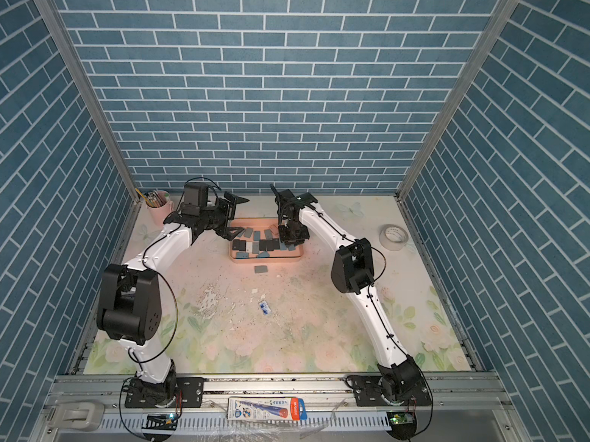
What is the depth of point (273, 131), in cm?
103.3
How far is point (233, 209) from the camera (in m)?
0.802
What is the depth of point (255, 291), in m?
0.944
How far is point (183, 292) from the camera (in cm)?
94.3
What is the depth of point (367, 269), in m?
0.702
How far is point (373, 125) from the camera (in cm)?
101.3
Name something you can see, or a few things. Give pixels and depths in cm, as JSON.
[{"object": "tape roll", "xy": [393, 238], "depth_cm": 109.6}]
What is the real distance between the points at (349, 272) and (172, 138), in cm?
79.4
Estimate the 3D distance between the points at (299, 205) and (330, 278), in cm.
21.8
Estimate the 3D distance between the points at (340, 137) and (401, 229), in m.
0.426
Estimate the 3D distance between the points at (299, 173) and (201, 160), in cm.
41.5
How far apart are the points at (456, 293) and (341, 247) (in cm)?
56.5
